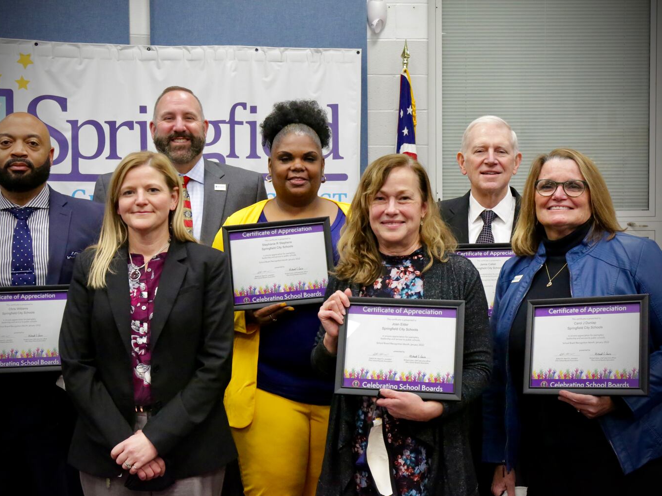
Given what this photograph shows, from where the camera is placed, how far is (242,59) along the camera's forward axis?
16.5 feet

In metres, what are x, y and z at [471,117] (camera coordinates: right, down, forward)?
(1.23, -1.16, 5.58)

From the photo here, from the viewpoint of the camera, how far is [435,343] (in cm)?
192

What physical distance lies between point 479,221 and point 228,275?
130 centimetres

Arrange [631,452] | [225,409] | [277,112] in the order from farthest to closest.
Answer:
[277,112], [225,409], [631,452]

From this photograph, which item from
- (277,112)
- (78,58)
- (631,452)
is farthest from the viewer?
(78,58)

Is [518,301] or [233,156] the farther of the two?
[233,156]

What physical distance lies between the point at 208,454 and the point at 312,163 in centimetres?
127

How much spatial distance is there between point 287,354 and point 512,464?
0.94 metres

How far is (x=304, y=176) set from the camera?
2.70 m

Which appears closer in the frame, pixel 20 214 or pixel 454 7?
pixel 20 214

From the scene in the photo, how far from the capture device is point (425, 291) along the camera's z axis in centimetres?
202

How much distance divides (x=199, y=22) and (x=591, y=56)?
343 centimetres

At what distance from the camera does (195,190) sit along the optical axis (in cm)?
336

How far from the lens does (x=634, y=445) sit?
2067 mm

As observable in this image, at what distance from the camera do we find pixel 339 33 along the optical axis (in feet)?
17.0

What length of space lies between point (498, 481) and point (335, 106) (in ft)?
11.0

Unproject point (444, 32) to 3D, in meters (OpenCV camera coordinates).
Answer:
(0.99, -1.90, 5.54)

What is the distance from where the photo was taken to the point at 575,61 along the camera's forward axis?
18.4ft

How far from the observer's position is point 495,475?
242cm

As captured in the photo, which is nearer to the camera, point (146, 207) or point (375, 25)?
point (146, 207)

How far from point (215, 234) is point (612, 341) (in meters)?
1.94

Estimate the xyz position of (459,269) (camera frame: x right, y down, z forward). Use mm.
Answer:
(413, 69, 2042)
